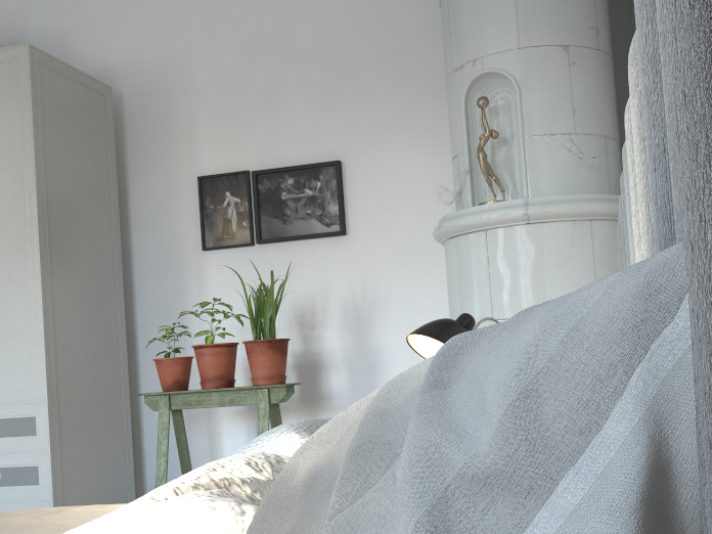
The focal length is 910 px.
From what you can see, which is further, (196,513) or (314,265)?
(314,265)

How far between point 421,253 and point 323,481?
3.47 m

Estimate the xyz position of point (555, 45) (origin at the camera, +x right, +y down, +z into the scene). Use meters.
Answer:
(0.69, -0.76, 3.15)

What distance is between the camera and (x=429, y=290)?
12.8ft

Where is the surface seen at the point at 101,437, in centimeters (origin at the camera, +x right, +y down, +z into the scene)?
(-108, 72, 386)

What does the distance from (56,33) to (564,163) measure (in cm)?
269

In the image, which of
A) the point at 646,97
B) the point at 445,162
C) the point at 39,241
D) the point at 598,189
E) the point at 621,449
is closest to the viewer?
the point at 621,449

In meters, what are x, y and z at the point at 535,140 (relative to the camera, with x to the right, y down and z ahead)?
(0.61, -0.43, 3.11)

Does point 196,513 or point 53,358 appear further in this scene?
point 53,358

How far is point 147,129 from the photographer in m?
4.34

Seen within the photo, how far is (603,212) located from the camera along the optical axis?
3021mm

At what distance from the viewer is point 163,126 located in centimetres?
432

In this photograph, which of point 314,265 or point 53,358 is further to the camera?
point 314,265

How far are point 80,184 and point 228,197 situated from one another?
0.65 m

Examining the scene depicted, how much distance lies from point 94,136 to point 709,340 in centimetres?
402

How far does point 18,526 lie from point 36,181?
2414 millimetres

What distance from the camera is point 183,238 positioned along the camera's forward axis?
4240 mm

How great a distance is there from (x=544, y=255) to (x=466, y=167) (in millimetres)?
463

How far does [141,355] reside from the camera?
4248 millimetres

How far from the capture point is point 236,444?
4.09m

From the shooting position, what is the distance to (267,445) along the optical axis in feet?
4.02

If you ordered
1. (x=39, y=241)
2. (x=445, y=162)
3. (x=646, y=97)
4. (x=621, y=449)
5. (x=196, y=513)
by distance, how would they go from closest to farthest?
(x=621, y=449) → (x=646, y=97) → (x=196, y=513) → (x=39, y=241) → (x=445, y=162)

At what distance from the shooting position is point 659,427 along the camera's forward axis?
1.16 ft
